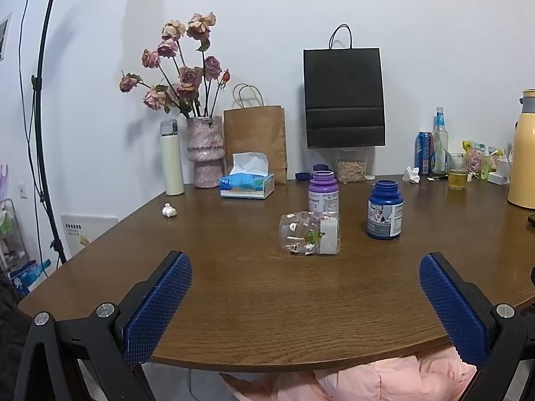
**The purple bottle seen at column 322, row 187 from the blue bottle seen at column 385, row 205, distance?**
14.0 centimetres

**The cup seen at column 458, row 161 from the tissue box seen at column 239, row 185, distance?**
69.9 centimetres

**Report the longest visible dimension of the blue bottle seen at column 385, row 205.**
10.3 centimetres

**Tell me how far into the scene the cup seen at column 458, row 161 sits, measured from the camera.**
79.9 centimetres

